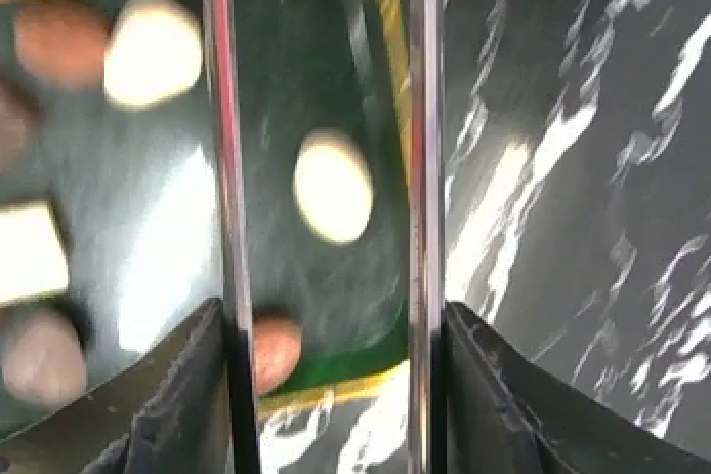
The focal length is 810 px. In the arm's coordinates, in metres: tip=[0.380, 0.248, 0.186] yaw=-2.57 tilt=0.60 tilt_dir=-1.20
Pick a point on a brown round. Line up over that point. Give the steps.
Brown round: pixel (62, 35)
Spot straight below the gripper: (278, 136)
Offset right in the picture ≈ -0.074 m
Offset up in the picture ≈ 0.040 m
Picture right, in the arm's axes = (cos(yaw), sin(yaw)) = (cos(-2.57), sin(-2.57)) = (-0.841, -0.541)
Picture up, in the arm's axes = (-sin(yaw), cos(yaw)) = (0.541, -0.841)
Move = offset right * picture right + offset up * picture up = -0.074 * (-0.841, -0.541) + 0.040 * (0.541, -0.841) = (0.084, 0.006) m
Target = tip + move = (0.380, 0.248) + (0.084, 0.006) = (0.464, 0.254) m
Distance to move = sqrt(0.084^2 + 0.006^2) = 0.084 m
Lined up already (within 0.02 m)? 0.084 >= 0.02, so no
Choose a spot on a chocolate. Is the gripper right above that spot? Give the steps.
Chocolate: pixel (44, 370)
Spot straight below the gripper: (278, 136)
Offset right in the picture ≈ -0.092 m
Offset up in the picture ≈ -0.084 m
Picture right, in the arm's axes = (cos(yaw), sin(yaw)) = (cos(-2.57), sin(-2.57)) = (-0.841, -0.541)
Picture up, in the arm's axes = (-sin(yaw), cos(yaw)) = (0.541, -0.841)
Move = offset right * picture right + offset up * picture up = -0.092 * (-0.841, -0.541) + (-0.084) * (0.541, -0.841) = (0.032, 0.120) m
Target = tip + move = (0.380, 0.248) + (0.032, 0.120) = (0.412, 0.368) m
Distance to move = sqrt(0.032^2 + 0.120^2) = 0.124 m
Lined up (within 0.02 m)? 0.124 >= 0.02, so no
